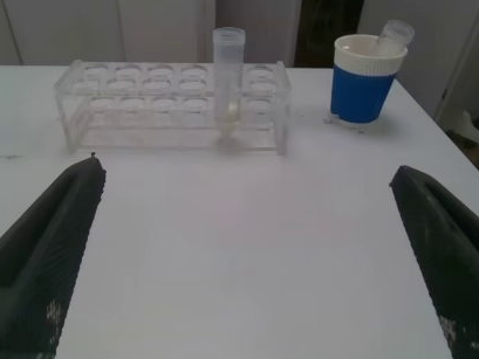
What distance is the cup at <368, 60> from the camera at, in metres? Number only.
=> 0.397
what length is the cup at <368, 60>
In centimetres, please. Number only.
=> 10.3
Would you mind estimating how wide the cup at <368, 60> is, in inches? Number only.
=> 2.5
